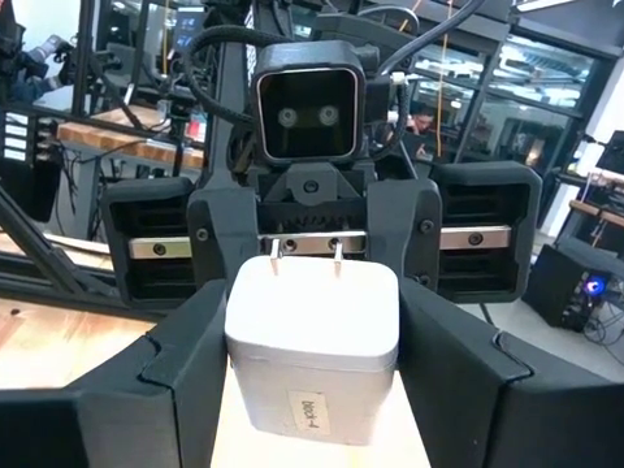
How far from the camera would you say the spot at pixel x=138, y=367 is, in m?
0.06 m

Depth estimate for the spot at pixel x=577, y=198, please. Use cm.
361 cm

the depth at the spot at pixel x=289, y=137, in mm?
191 mm

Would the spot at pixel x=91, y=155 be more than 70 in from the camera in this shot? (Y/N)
N

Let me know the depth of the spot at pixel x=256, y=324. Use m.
0.09 m

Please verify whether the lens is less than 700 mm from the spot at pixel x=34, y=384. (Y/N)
Y

